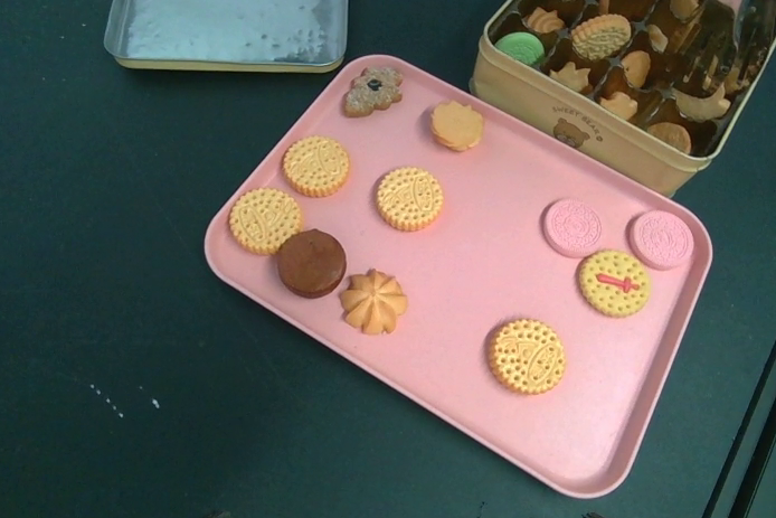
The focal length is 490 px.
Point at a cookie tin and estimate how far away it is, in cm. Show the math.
Pixel: (272, 36)
Opposite edges: (105, 36), (346, 36)
Apparent size = 346 − 105 = 241 px
Actual size ≈ 18.9 cm
Depth = focal length × actual size / apparent size = 490 × 18.9 / 241 = 38.4 cm
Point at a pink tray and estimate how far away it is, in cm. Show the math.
Pixel: (483, 274)
Opposite edges: (282, 137), (665, 377)
Apparent size = √((665 − 282)² + (377 − 137)²) = 452 px
Actual size ≈ 30.7 cm
Depth = focal length × actual size / apparent size = 490 × 30.7 / 452 = 33.3 cm
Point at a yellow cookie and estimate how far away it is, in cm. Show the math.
Pixel: (265, 218)
Opposite edges: (238, 241), (290, 197)
Apparent size = √((290 − 238)² + (241 − 197)²) = 68 px
Actual size ≈ 4.6 cm
Depth = focal length × actual size / apparent size = 490 × 4.6 / 68 = 33.1 cm
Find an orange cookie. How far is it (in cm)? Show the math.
Pixel: (456, 120)
Opposite edges: (432, 119), (481, 133)
Apparent size = √((481 − 432)² + (133 − 119)²) = 51 px
Actual size ≈ 3.7 cm
Depth = focal length × actual size / apparent size = 490 × 3.7 / 51 = 35.5 cm
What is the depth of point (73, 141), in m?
0.356
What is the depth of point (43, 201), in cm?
33.8
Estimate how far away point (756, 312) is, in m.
0.338
